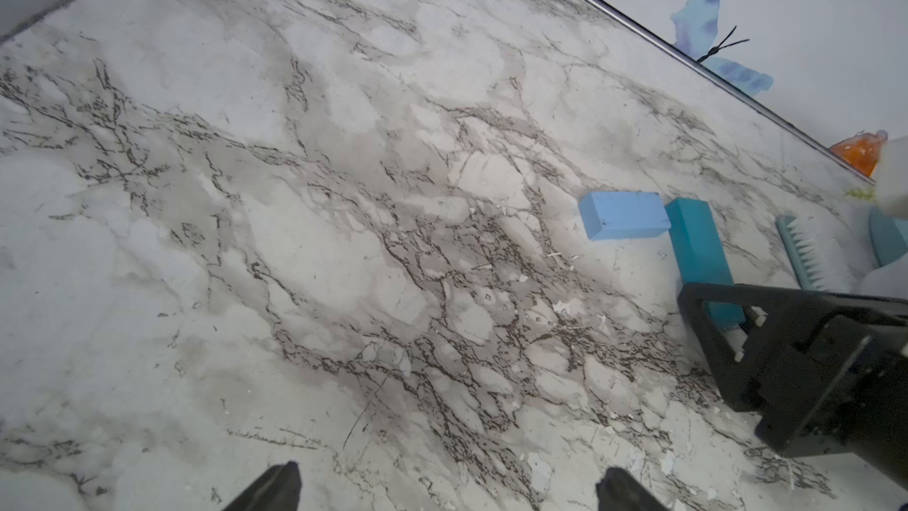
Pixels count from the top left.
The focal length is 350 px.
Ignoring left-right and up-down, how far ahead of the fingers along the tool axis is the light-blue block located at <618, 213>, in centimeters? 17.0
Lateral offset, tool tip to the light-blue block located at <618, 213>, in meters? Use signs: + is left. -0.120
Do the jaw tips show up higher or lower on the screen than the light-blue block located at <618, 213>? lower
